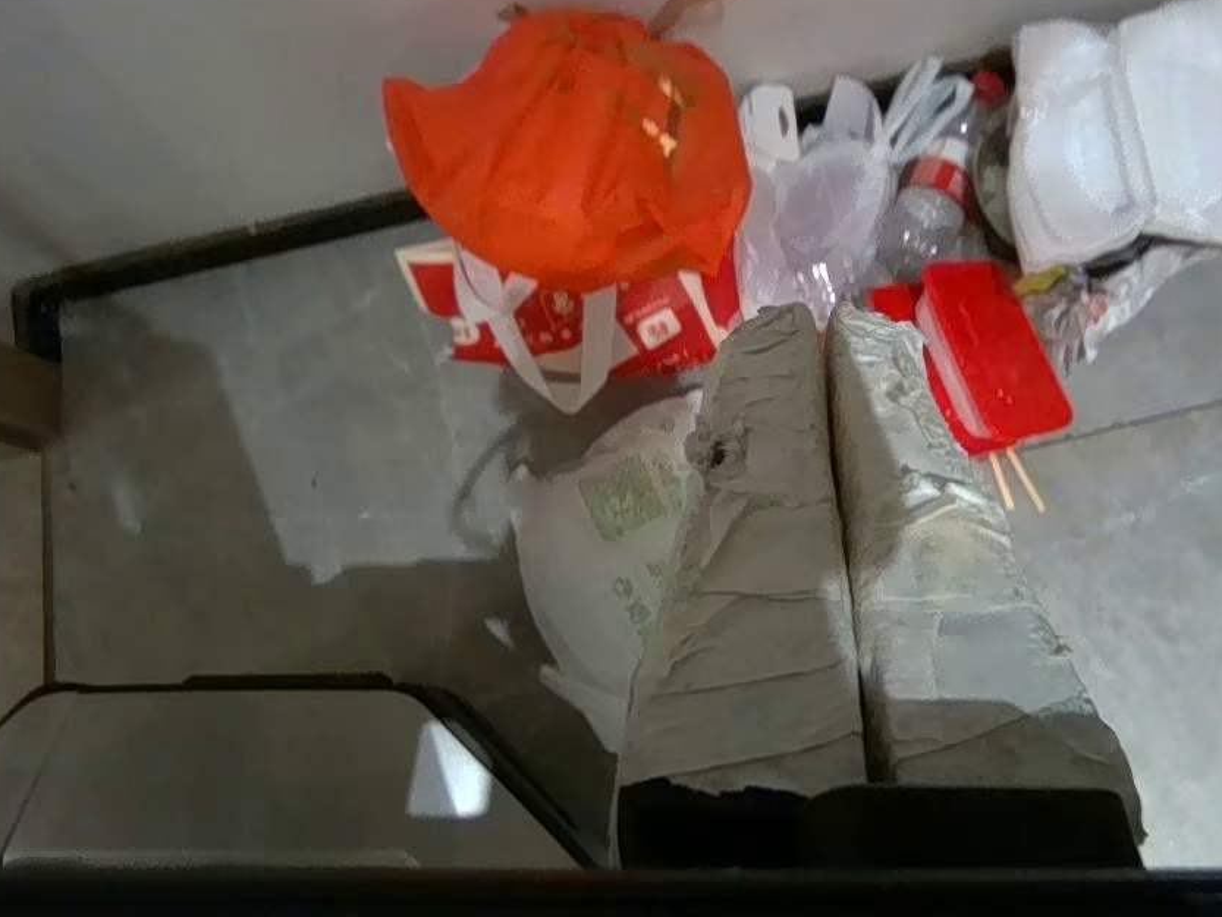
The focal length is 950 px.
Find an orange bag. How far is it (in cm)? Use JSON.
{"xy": [574, 156], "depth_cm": 61.4}
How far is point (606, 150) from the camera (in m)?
0.62
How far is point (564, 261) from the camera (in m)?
0.64
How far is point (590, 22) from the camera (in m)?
0.65
